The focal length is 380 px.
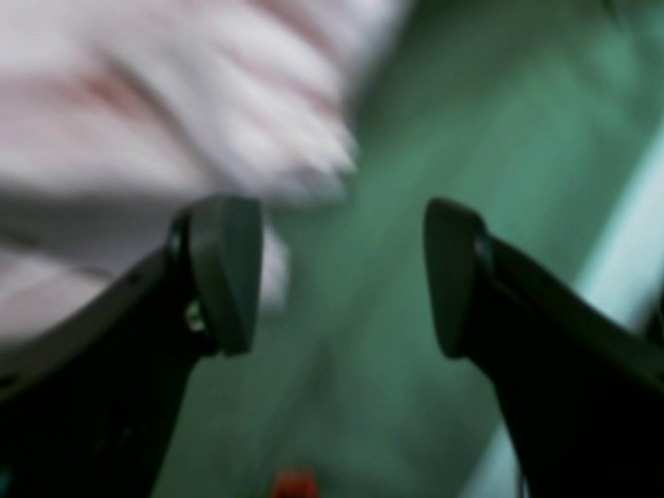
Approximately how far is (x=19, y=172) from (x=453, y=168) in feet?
0.788

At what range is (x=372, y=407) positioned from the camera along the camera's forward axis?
26.8 cm

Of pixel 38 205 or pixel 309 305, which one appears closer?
pixel 38 205

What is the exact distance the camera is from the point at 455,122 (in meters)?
0.252

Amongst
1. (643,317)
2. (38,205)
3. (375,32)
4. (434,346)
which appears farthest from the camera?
(643,317)

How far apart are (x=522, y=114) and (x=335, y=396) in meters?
0.238

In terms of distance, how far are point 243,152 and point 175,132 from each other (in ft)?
0.114

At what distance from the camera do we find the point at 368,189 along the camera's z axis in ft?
0.782

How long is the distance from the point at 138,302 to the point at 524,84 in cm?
28.9

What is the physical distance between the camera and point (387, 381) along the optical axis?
0.883ft

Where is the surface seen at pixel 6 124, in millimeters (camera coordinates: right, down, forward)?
(-145, -56, 172)

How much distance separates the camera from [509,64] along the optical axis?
25.8 centimetres

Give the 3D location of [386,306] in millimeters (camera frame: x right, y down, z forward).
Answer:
(37, 39, 257)

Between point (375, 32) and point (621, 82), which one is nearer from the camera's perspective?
point (375, 32)

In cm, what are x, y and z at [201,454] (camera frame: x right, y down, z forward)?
(-8.0, 12.6, 23.3)

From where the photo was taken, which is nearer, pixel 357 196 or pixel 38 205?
pixel 38 205

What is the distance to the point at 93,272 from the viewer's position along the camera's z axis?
19.3 centimetres

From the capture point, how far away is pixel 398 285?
0.844 feet

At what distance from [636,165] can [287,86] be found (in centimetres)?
29.9

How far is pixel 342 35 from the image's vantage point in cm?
21.6

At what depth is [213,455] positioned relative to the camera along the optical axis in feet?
0.773

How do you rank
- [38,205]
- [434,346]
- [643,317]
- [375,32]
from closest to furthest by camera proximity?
[38,205] < [375,32] < [434,346] < [643,317]

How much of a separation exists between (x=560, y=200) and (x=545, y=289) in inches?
10.21
